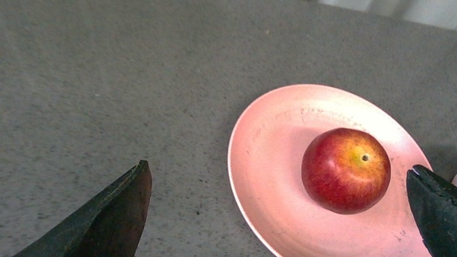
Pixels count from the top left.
Measured left/right from the fingertips, the apple at pixel [345, 162] sits 77 mm right.
The plate at pixel [372, 250] lies roughly 251 mm from the fingertips.
In the gripper's forward direction, the gap from the tips to the apple at pixel [345, 162] measures 138 mm.
